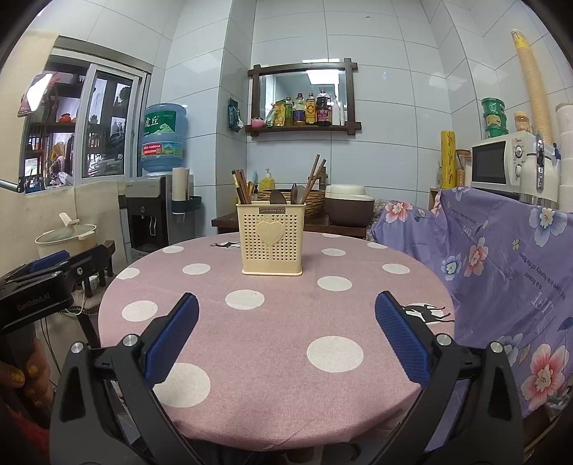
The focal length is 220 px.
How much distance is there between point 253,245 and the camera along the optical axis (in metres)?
0.464

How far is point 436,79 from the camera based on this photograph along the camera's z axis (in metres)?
1.024

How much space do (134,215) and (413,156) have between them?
5.763ft

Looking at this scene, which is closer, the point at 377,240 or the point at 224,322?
the point at 224,322

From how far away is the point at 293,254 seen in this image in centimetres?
46.7

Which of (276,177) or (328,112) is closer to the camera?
(328,112)

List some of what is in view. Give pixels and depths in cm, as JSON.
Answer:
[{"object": "holder", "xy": [271, 239], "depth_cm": 45.8}]

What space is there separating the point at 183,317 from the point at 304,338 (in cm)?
22.4

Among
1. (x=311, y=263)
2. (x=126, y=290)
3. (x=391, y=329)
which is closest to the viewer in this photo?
(x=391, y=329)

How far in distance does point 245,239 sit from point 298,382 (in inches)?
12.55

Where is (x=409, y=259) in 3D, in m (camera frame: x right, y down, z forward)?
(0.348, 0.080, 0.553)

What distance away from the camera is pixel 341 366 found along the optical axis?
8.57 inches

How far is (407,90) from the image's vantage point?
1121 mm

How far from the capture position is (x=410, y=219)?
870 millimetres

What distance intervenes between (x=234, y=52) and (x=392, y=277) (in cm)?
157.6

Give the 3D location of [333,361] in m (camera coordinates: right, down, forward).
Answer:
(0.057, 0.158, 0.229)

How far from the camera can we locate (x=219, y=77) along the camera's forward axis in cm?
102.1

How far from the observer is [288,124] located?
131.7 cm
